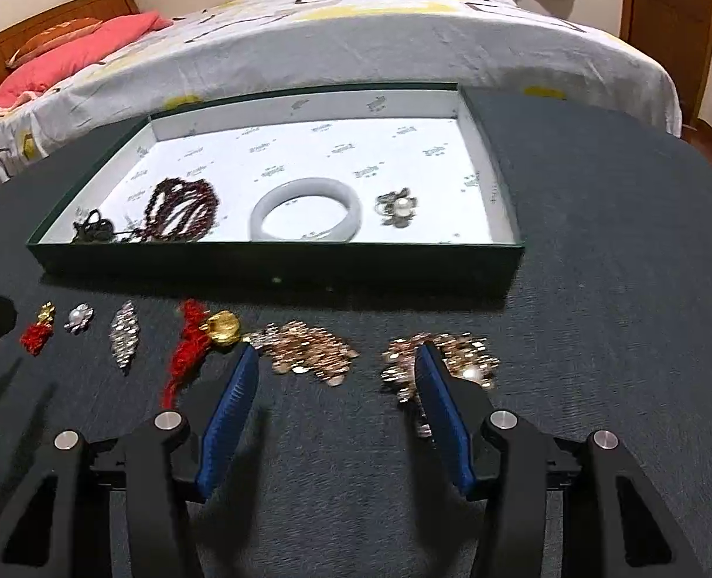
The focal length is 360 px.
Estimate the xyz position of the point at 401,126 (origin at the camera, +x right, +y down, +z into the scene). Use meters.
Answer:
(0.041, -0.142, 0.292)

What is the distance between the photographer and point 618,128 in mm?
316

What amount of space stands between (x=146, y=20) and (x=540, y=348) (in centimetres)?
180.7

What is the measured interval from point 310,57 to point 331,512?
1.737ft

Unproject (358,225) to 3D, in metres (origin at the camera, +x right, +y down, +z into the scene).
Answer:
(0.002, -0.036, 0.206)

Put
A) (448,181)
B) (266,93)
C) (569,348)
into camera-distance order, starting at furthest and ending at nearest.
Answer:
(266,93) → (448,181) → (569,348)

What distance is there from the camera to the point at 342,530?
0.111 metres

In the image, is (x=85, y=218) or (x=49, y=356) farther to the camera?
(x=85, y=218)

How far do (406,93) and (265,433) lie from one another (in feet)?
0.948

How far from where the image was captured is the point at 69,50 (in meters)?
0.786

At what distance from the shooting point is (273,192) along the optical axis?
0.228 m

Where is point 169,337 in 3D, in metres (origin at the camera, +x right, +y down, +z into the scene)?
(-0.098, 0.027, 0.172)

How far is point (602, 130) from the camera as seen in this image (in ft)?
1.010

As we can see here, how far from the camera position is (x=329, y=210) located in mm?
224

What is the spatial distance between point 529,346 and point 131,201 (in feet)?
1.023

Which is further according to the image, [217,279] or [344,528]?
[217,279]

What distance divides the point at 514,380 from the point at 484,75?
0.442 m

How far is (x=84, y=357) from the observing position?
0.539ft

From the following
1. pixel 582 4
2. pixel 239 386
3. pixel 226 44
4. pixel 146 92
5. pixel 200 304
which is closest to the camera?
pixel 239 386

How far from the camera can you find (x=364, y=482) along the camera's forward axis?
0.404 feet

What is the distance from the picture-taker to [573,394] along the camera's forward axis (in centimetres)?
13.5

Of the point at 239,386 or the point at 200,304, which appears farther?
the point at 200,304

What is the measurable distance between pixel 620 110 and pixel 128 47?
1452 millimetres
